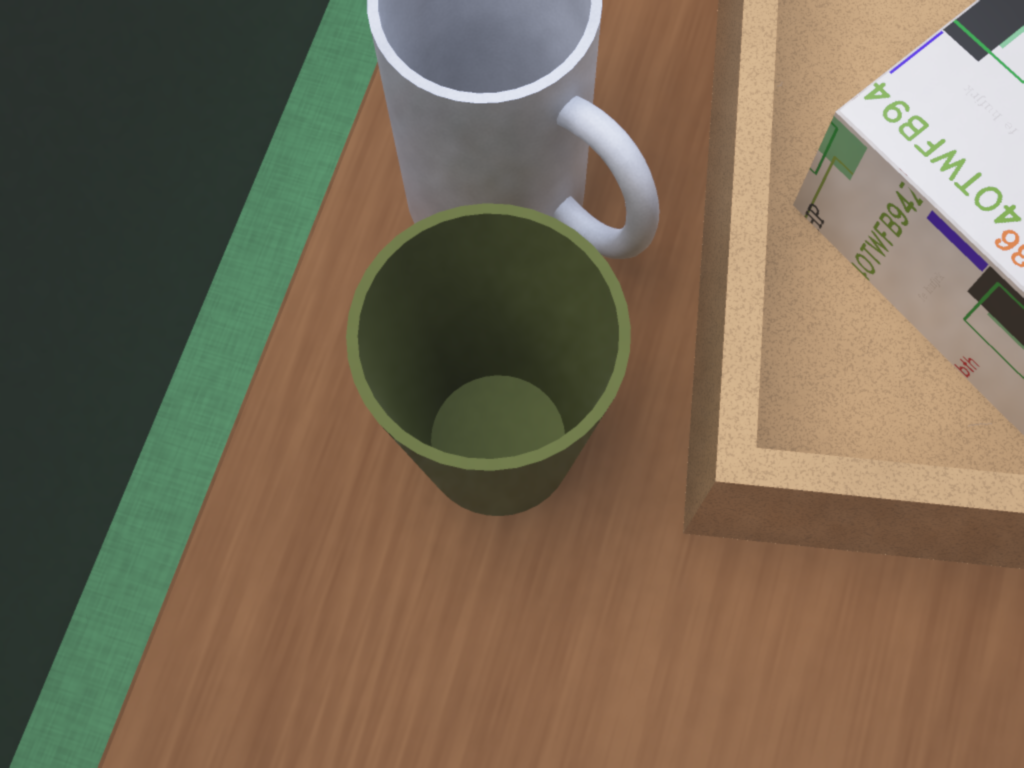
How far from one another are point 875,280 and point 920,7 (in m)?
0.119

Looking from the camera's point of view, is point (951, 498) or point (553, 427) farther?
point (553, 427)

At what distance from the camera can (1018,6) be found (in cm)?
38.9

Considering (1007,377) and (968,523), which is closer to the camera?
(968,523)

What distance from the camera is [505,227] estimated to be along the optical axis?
1.091 ft

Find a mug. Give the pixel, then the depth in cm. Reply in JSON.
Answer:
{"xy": [511, 125], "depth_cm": 34.4}

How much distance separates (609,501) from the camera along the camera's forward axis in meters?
0.412

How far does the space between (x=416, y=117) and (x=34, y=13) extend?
53.5 cm

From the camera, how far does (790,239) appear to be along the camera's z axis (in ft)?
1.436

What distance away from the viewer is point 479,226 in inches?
13.08

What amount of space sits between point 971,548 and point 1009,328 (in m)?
0.070

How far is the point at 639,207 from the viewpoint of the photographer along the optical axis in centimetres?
35.9

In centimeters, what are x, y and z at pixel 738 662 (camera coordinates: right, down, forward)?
(7.4, 9.0, 39.5)

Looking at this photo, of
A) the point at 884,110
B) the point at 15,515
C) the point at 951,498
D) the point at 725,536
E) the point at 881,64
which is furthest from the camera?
the point at 15,515

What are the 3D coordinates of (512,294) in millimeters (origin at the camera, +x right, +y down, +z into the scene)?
(0, -27, 367)

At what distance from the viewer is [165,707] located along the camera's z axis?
0.393m

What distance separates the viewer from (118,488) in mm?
1129

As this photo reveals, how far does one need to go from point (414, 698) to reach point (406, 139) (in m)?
0.178
